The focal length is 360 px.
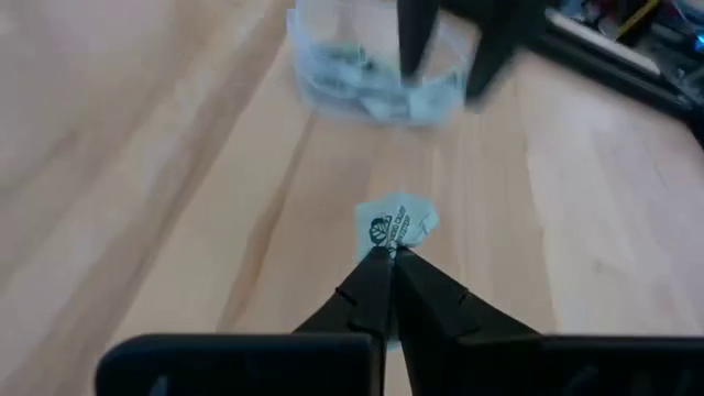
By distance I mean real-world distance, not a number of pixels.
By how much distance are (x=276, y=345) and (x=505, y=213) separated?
0.855ft

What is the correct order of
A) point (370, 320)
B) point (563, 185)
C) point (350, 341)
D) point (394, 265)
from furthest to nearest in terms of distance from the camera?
1. point (563, 185)
2. point (394, 265)
3. point (370, 320)
4. point (350, 341)

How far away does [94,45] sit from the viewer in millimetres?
226

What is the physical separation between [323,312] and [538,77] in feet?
1.48

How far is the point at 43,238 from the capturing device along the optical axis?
15.7 centimetres

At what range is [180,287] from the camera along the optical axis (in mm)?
164

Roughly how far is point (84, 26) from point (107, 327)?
0.660ft

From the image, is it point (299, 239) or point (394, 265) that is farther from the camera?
point (299, 239)

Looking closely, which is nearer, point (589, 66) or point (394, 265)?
point (394, 265)

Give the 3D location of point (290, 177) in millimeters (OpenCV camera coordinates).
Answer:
(-40, -14, 220)

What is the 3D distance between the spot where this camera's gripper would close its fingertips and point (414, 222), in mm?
14

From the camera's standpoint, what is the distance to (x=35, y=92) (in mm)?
195

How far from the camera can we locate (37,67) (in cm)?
20.4

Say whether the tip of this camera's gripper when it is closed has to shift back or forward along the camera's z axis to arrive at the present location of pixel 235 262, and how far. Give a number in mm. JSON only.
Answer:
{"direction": "forward", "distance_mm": 70}

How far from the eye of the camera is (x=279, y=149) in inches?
9.02

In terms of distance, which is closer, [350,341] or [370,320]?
[350,341]

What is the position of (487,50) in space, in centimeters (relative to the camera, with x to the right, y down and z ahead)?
(5.1, -5.8, 13.7)

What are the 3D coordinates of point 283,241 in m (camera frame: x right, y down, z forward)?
(-0.039, 0.022, 0.194)

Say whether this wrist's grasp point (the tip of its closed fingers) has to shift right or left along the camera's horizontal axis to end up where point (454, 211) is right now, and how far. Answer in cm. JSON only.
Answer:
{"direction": "right", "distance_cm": 5.9}

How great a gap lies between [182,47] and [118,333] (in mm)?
195

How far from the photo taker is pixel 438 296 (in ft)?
0.24

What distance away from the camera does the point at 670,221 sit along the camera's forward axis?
13.40 inches

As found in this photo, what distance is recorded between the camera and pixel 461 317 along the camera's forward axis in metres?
0.06

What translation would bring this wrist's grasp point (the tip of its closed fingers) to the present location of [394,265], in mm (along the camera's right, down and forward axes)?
(0, -1, -15)

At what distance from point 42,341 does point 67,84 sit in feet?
0.48

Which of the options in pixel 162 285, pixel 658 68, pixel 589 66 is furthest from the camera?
pixel 658 68

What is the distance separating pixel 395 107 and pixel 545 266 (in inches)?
6.18
